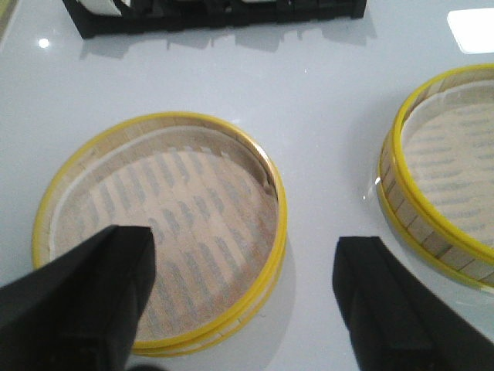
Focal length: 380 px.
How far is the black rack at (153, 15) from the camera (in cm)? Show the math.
Physical size ≈ 35.4 cm
Opposite edges: (72, 19), (331, 19)
Size in pixels = 331 - 72 = 259 px
Depth = focal length × physical size / size in pixels = 380 × 35.4 / 259 = 51.9 cm
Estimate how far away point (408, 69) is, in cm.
47.4
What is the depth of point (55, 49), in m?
0.534
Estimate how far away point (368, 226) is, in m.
0.373
